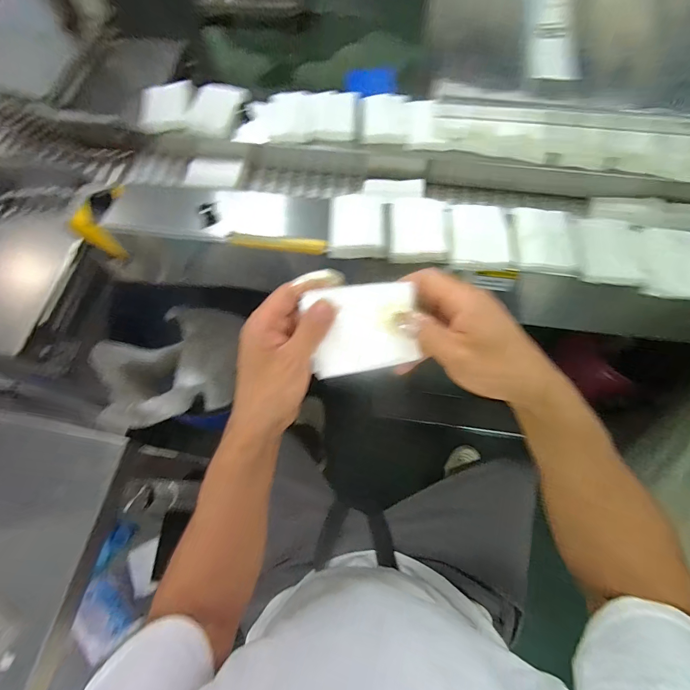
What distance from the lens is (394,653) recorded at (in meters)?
0.271

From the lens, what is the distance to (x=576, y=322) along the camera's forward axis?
0.850 metres

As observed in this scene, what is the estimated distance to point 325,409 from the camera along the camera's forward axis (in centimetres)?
130.7

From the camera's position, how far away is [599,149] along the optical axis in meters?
0.535

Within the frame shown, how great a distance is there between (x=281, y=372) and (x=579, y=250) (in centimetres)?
43.3

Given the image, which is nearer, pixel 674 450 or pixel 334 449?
pixel 674 450

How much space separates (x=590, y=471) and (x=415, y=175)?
54.5 cm

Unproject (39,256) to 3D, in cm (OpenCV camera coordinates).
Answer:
(-60.0, -17.3, 69.0)

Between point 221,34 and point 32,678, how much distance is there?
278.5cm

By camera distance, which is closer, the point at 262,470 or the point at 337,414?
the point at 262,470

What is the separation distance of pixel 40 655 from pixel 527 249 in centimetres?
71.6

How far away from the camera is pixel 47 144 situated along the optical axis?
725mm

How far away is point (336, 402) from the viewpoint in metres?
1.307

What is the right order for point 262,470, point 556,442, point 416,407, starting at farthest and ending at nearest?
1. point 416,407
2. point 262,470
3. point 556,442

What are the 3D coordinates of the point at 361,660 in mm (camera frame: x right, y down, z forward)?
(12, 234, 260)

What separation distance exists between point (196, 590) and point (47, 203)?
72.1 cm

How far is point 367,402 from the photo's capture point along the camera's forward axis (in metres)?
1.301

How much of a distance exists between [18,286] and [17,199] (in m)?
0.164

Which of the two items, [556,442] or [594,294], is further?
[594,294]

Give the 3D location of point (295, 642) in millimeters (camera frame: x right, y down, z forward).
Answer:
(-42, 248, 292)

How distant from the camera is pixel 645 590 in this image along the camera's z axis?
30.0 centimetres

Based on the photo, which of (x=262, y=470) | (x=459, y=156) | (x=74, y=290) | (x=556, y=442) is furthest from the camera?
(x=74, y=290)

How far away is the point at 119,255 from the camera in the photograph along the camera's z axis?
59.2 cm
